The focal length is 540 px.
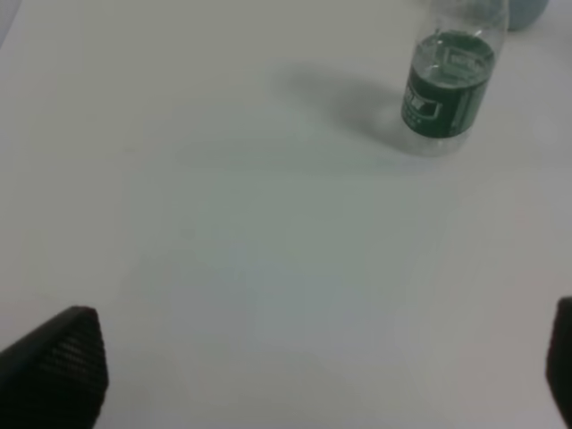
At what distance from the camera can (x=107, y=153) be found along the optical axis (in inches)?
16.35

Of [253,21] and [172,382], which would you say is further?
[253,21]

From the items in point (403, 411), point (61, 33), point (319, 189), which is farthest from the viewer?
point (61, 33)

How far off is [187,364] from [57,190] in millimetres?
170

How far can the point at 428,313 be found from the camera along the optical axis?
12.77 inches

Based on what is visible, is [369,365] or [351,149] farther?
[351,149]

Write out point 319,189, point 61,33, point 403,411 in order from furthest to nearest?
point 61,33 > point 319,189 > point 403,411

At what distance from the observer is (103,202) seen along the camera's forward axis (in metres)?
0.39

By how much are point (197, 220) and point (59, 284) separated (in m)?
0.10

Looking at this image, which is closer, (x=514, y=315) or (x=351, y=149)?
(x=514, y=315)

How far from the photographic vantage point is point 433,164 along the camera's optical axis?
0.40m

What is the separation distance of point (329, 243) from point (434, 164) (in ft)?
0.35

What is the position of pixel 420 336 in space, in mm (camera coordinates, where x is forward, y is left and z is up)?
(315, -78, -72)

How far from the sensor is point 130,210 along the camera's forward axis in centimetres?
37.9

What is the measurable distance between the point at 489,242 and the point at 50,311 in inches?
10.94

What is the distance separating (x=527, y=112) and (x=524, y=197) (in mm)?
90

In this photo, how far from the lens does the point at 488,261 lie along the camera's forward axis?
0.35 m

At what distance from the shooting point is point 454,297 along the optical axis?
0.33m

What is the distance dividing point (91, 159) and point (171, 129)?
0.210ft

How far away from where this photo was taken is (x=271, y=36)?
505mm

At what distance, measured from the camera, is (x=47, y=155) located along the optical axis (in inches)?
16.35

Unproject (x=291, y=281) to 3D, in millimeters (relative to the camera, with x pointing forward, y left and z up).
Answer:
(340, -4, -44)

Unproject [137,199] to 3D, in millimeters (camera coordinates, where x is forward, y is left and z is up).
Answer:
(386, 105, 8)
